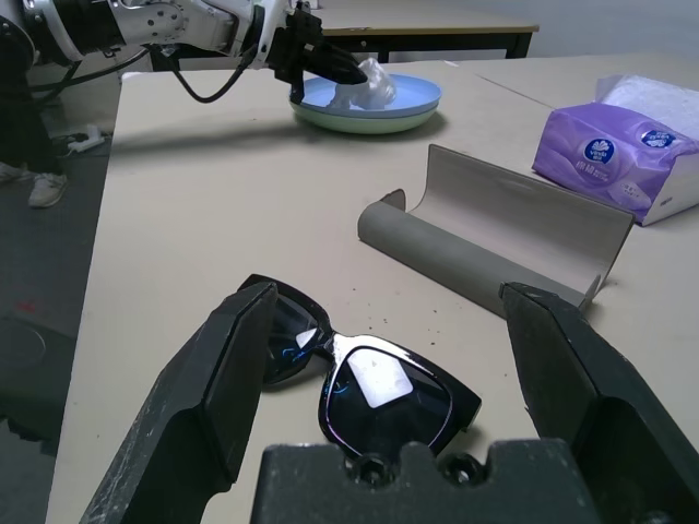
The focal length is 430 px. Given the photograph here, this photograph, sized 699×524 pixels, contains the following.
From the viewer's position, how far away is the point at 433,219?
33.4 centimetres

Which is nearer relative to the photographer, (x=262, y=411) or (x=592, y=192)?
(x=262, y=411)

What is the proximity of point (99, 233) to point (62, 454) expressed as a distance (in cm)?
16.9

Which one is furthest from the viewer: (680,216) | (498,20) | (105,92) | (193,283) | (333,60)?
(105,92)

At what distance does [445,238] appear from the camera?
272 mm

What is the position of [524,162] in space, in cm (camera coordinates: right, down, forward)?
(18.8, -10.3, 44.8)

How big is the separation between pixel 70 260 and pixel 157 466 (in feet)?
5.51

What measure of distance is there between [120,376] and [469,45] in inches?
55.93

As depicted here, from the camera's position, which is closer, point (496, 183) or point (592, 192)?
point (496, 183)

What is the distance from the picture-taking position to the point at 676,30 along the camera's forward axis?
4.582 feet

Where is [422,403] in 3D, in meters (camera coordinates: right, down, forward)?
(0.032, 0.060, 0.179)

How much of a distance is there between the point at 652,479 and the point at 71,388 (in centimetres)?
21.3

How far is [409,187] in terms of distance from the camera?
38.5 cm

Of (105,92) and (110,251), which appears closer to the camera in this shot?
(110,251)

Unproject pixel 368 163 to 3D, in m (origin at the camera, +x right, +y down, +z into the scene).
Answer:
(0.024, -0.096, 0.423)

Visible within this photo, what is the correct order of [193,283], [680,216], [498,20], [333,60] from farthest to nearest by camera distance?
[498,20], [333,60], [680,216], [193,283]

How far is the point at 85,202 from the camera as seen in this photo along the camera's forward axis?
1.81 meters

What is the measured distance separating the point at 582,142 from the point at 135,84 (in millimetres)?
558

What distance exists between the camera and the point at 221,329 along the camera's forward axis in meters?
0.10

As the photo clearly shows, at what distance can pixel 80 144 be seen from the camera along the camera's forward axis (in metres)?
2.25

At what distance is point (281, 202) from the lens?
347 millimetres

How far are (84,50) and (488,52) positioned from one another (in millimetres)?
1508

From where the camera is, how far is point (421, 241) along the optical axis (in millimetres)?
278
